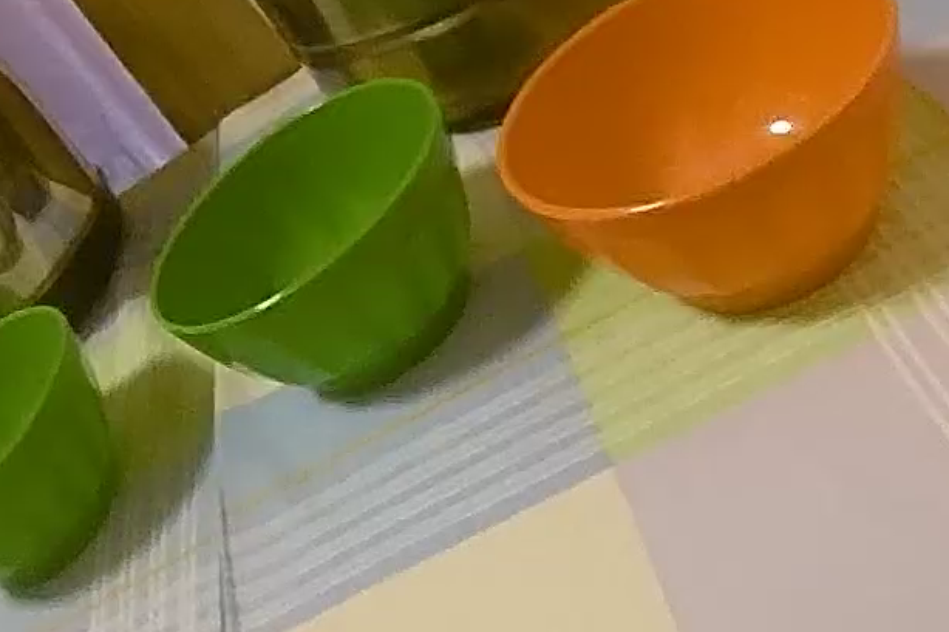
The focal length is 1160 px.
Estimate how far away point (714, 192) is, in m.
0.341
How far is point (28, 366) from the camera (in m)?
0.550
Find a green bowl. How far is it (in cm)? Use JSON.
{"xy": [269, 246], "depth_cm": 51.6}
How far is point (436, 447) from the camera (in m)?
0.450
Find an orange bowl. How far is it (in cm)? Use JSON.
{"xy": [707, 141], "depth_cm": 45.5}
